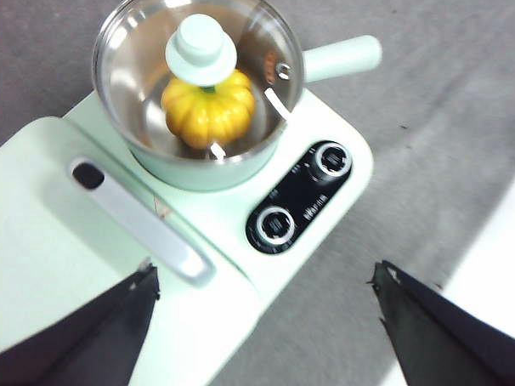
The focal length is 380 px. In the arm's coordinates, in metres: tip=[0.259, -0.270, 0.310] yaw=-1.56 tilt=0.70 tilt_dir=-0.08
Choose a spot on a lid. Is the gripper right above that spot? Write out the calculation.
Lid: at (199, 59)
Spot straight below the gripper: (250, 300)
Offset right in the image ~ -0.039 m
Offset up in the image ~ 0.151 m
Image right, in the arm's axes = (cos(yaw), sin(yaw)) = (cos(-1.56), sin(-1.56)) = (0.011, -1.000)
Image up, in the arm's axes = (-sin(yaw), cos(yaw)) = (1.000, 0.011)
Move = offset right * image right + offset up * image up = -0.039 * (0.011, -1.000) + 0.151 * (1.000, 0.011) = (0.151, 0.041) m
New position = tip + move = (0.259, -0.270) + (0.151, 0.041) = (0.410, -0.229) m
Length of the move = sqrt(0.151**2 + 0.041**2) = 0.156 m
Lined up (within 0.02 m)? 0.156 >= 0.02, so no
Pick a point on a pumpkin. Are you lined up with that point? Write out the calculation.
Pumpkin: at (208, 110)
Spot straight below the gripper: (250, 300)
Offset right in the image ~ -0.037 m
Offset up in the image ~ 0.149 m
Image right, in the arm's axes = (cos(yaw), sin(yaw)) = (cos(-1.56), sin(-1.56)) = (0.011, -1.000)
Image up, in the arm's axes = (-sin(yaw), cos(yaw)) = (1.000, 0.011)
Move = offset right * image right + offset up * image up = -0.037 * (0.011, -1.000) + 0.149 * (1.000, 0.011) = (0.149, 0.039) m
New position = tip + move = (0.259, -0.270) + (0.149, 0.039) = (0.408, -0.231) m
Length of the move = sqrt(0.149**2 + 0.039**2) = 0.154 m
Lined up (within 0.02 m)? 0.154 >= 0.02, so no
